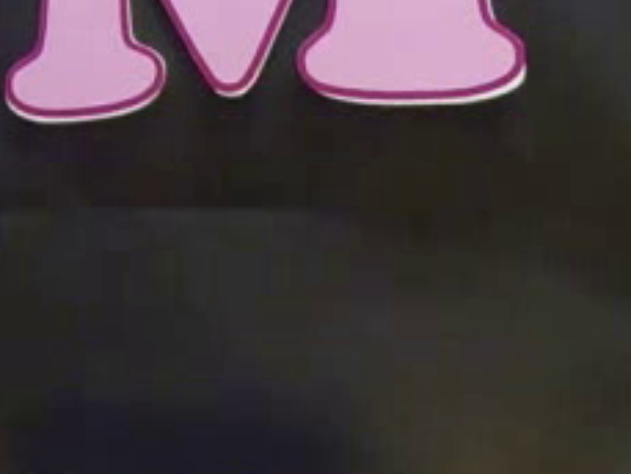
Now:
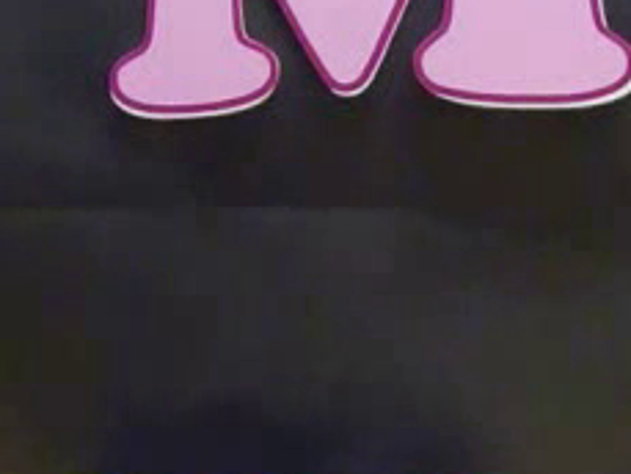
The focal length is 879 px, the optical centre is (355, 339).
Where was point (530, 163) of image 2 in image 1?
[424, 161]
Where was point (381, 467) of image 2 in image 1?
[285, 465]
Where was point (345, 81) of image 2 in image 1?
[229, 81]
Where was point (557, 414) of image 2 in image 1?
[454, 414]
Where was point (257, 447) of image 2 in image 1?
[157, 446]
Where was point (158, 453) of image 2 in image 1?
[62, 451]
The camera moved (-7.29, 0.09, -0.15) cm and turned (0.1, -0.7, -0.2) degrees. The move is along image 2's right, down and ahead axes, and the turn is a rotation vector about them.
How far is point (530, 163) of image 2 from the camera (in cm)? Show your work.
Same point in image 1: (424, 161)
Lens distortion: too large to triangulate
Estimated depth ≈ 61.8 cm
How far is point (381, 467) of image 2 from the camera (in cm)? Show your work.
Same point in image 1: (285, 465)
Lens distortion: too large to triangulate
Estimated depth ≈ 68.5 cm
